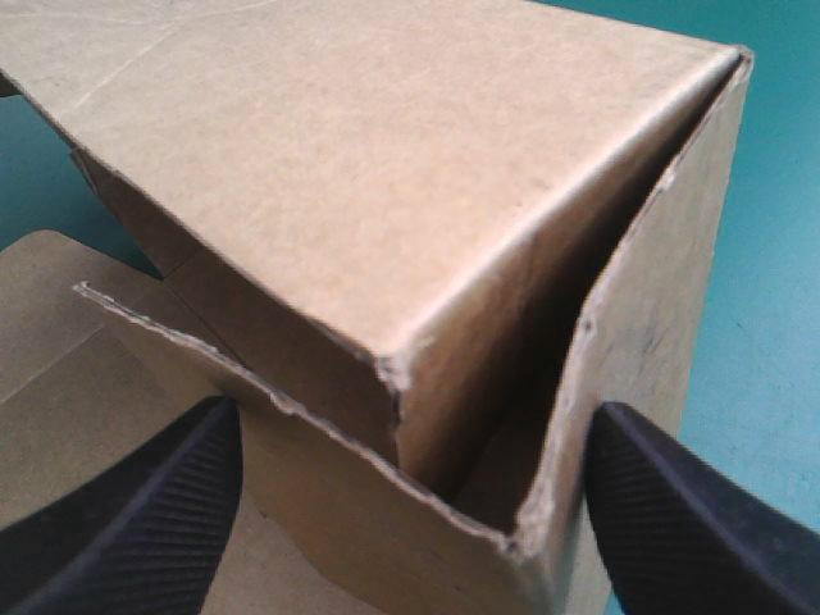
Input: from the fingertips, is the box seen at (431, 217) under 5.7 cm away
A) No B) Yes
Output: B
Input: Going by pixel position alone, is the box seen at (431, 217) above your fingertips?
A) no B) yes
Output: B
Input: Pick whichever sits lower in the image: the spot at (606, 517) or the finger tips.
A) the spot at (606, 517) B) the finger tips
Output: A
